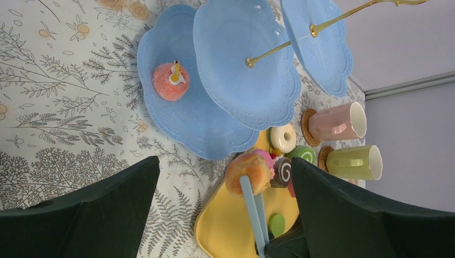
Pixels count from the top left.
1. If a sensor reports each object's distance from the lens in meters, which reading would be lower, the pink mug near (337, 123) or the pink pastry near (171, 90)?
the pink pastry
2. If a portrait-mode effect kept the foreground crisp and blurred the background, which of the pink mug near (337, 123) or the orange bun near (248, 165) would end up blurrier?
the pink mug
3. In a top-bottom mirrored copy of this photo, which side shows the pink mug near (337, 123), right or left?
right
4. Suppose the orange bun near (248, 165) was accidentally set down in the pink mug near (337, 123)'s spot. To return it, should it go left or right in this view?
left
5. After a vertical cut through the gripper's center, which piece, left or right, should I keep to hold on to the pink pastry near (171, 90)?
left
6. So that the arms' paths don't cross, which object should the left-hand arm in the image handle, the pink pastry near (171, 90) or the orange bun near (248, 165)?
the pink pastry
